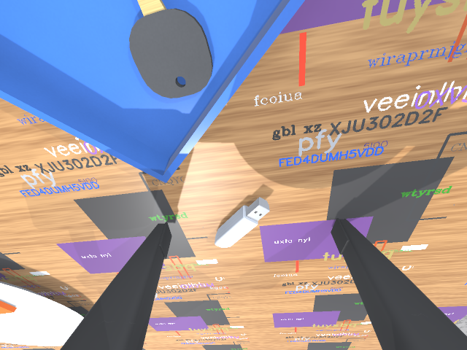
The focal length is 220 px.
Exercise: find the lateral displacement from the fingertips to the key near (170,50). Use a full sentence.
The side offset from the fingertips to the key near (170,50) works out to 1.3 inches left.
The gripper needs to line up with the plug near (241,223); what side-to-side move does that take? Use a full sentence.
The left-right offset of the plug near (241,223) with respect to the end effector is 0.3 inches left.
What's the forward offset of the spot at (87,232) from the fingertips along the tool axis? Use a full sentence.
Along the tool axis, the spot at (87,232) sits beyond the tool tip by 0.3 inches.
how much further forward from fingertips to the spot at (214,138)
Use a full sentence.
The gripper's remaining advance to be level with the spot at (214,138) is 0.2 inches.
